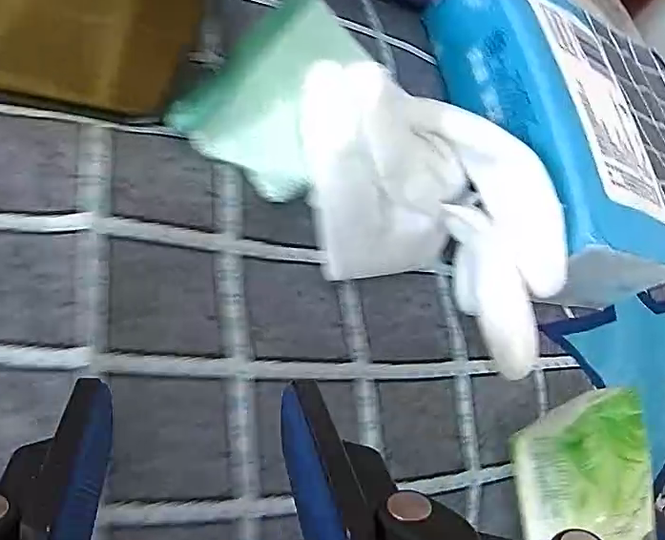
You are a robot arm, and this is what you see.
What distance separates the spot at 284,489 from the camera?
15.8 centimeters
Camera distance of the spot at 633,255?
21.1 centimeters
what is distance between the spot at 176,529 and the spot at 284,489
3.4 centimeters
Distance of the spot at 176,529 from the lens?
13.7 centimeters
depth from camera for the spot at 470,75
25.9 centimeters
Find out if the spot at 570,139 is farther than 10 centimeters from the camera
Yes
